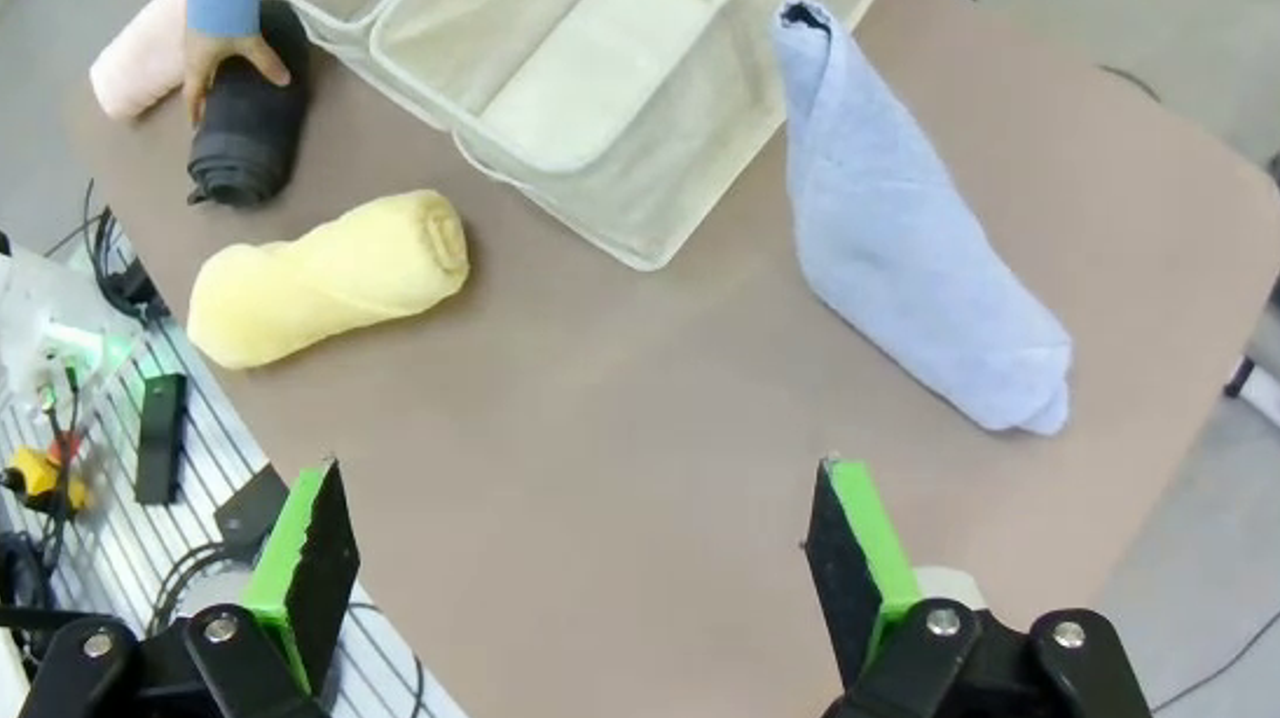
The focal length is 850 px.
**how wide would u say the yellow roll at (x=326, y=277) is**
I'd say 8.0 cm.

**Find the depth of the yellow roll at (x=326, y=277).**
It's roughly 58.6 cm from the lens.

